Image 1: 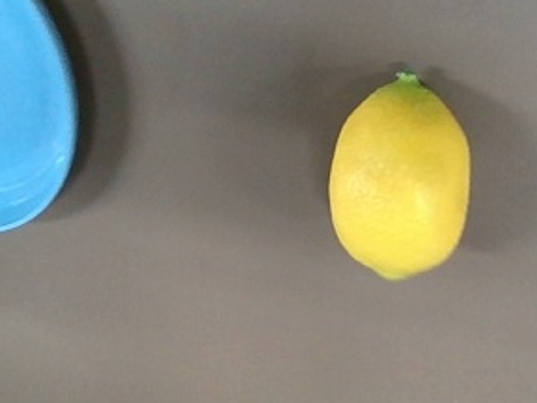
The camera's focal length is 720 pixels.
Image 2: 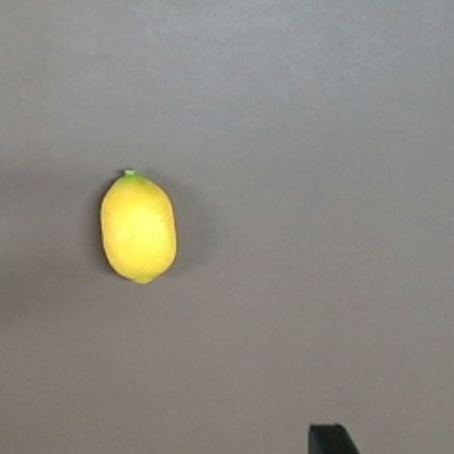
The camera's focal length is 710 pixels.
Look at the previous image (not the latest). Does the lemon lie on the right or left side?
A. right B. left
A.
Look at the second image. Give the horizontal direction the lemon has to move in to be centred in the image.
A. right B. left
A.
